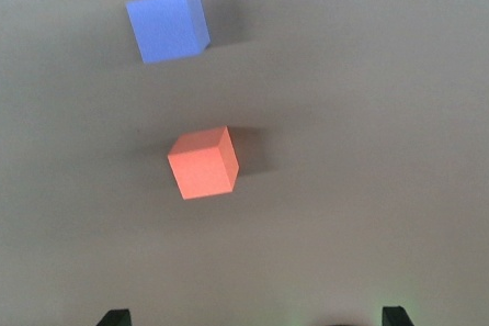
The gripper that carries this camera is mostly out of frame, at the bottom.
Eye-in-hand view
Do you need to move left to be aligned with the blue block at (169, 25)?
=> Yes.
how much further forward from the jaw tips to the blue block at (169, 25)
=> That'd be 10.7 inches.
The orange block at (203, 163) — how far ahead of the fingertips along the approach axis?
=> Estimated 12.9 inches.
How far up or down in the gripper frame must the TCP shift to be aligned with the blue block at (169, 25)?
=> The gripper should go 6.3 inches up.
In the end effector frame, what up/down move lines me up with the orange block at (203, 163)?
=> Estimate: 0.7 inches up.
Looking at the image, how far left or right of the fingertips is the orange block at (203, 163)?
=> 3.2 inches to the left, more or less.
